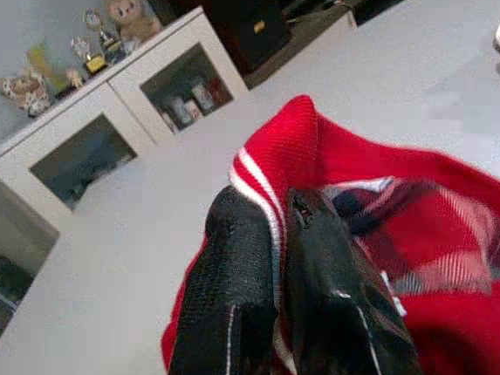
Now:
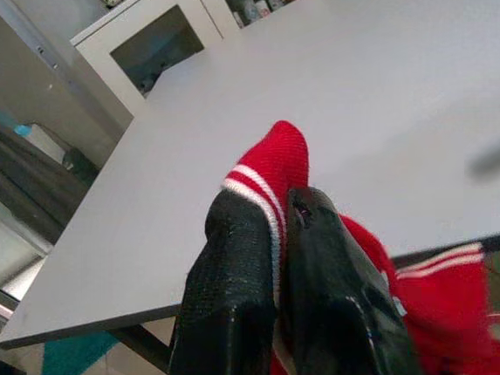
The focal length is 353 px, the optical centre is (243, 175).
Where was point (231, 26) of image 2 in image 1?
[163, 131]
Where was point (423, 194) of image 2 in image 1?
out of view
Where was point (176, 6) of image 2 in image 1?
[102, 115]
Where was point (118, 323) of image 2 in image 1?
out of view
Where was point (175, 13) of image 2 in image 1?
[102, 122]
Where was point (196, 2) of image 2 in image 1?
[123, 109]
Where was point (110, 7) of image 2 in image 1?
[33, 117]
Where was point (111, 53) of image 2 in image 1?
[31, 169]
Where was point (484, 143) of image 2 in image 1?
hidden
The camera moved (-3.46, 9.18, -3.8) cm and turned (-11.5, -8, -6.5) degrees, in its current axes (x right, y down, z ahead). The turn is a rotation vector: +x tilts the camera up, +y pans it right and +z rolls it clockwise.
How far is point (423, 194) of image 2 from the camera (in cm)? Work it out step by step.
Same point in image 1: out of view, so can't triangulate
Estimated depth ≈ 25.4 cm
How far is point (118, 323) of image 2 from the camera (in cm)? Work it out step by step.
Same point in image 1: out of view, so can't triangulate
Estimated depth ≈ 33.6 cm
